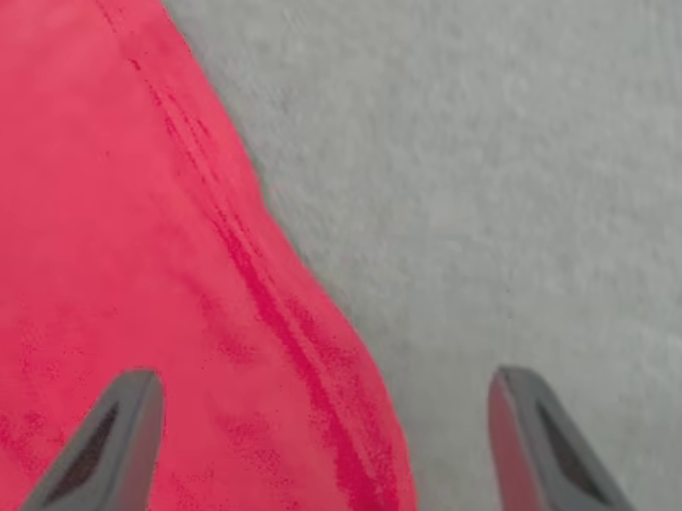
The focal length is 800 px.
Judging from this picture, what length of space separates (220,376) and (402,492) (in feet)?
0.198

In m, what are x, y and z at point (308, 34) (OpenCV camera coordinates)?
(-0.011, -0.075, 0.276)

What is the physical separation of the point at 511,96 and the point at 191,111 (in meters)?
0.105

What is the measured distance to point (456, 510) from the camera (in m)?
0.221

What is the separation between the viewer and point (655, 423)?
0.755 feet

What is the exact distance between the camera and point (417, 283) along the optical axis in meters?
0.243

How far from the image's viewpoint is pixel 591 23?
282 mm

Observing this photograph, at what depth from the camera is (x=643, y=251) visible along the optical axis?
248 millimetres

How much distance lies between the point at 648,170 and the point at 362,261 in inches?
3.77

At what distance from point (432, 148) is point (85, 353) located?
4.89 inches

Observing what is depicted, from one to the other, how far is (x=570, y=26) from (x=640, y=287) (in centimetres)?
9.5

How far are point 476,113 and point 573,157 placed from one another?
34 millimetres

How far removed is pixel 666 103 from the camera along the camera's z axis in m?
0.269

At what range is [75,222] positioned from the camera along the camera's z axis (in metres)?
0.253

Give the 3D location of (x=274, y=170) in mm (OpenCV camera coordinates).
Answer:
(-21, -27, 255)

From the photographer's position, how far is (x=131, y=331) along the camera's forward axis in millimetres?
239

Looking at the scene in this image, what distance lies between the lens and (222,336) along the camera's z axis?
23.7cm

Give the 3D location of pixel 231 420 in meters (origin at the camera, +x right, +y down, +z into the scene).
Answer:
(-0.031, 0.047, 0.228)
